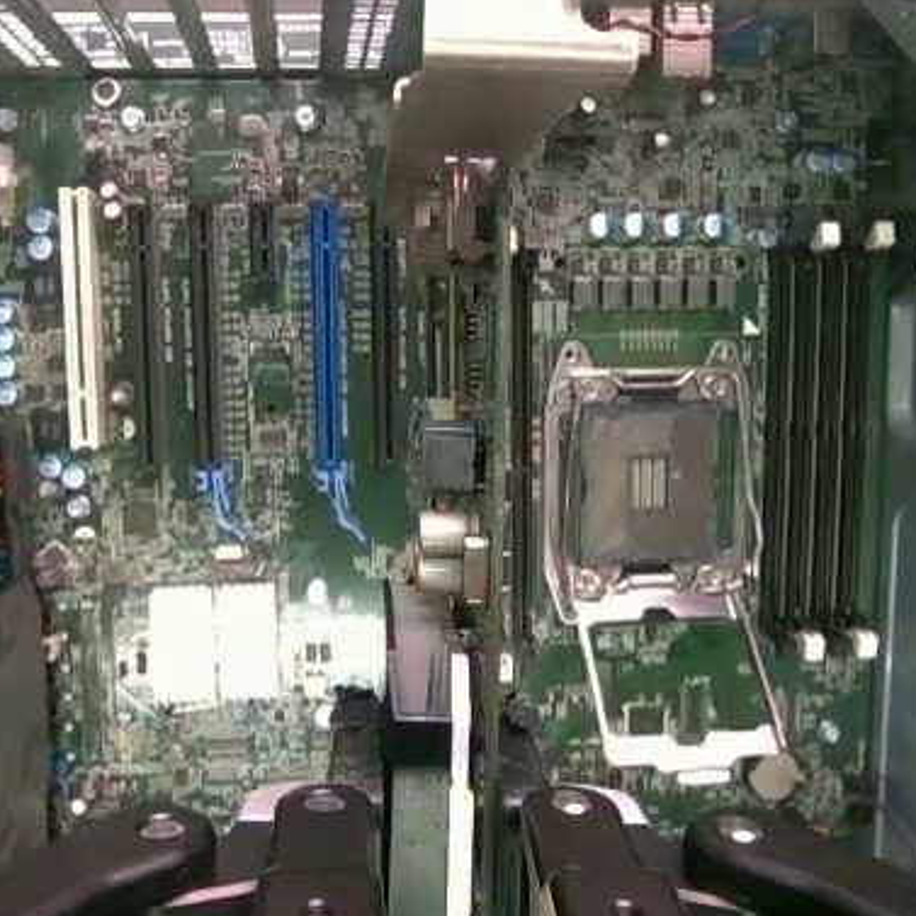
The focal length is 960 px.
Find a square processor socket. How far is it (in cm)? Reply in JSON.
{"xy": [642, 455], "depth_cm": 34.6}
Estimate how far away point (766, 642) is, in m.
0.358
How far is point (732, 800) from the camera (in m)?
0.365
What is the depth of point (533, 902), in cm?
9.4
